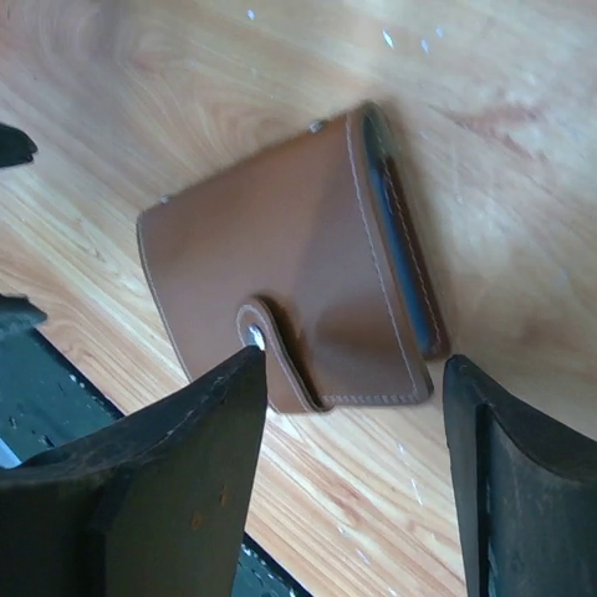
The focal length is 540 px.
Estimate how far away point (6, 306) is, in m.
0.151
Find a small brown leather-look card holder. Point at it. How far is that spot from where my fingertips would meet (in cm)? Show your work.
Where the fingertips would meet: pixel (353, 360), depth ≈ 14.9 cm
Small brown leather-look card holder: pixel (282, 264), depth ≈ 15.2 cm
Ahead = object depth - fingertip depth = 15.2 - 14.9 = 0.3 cm
Right of the fingertips ≈ -2.0 cm
Down from the fingertips ≈ -2.7 cm
Straight-line distance = √(ahead² + right² + down²) = √(0.3² + (-2.0)² + (-2.7)²) = 3.4 cm
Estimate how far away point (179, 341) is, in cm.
19.2
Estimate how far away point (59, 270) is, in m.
0.266
